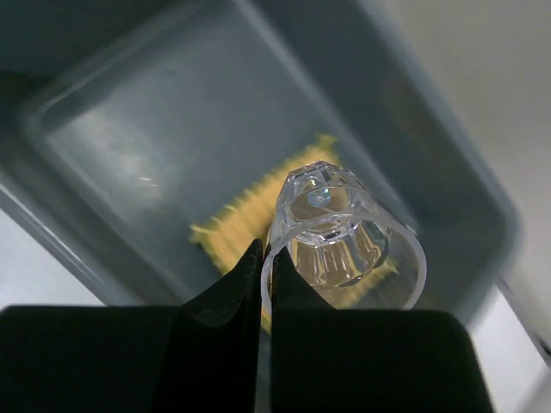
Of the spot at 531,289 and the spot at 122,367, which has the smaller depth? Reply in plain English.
Looks like the spot at 122,367.

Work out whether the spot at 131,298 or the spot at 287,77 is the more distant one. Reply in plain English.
That would be the spot at 287,77.

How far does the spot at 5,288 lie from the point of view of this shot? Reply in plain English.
Maybe 344 mm.

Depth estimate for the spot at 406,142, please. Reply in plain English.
I'd say 419 mm.

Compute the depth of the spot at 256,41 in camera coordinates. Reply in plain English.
I'd estimate 440 mm.

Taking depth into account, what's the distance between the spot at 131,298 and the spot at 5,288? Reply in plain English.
Estimated: 195 mm.

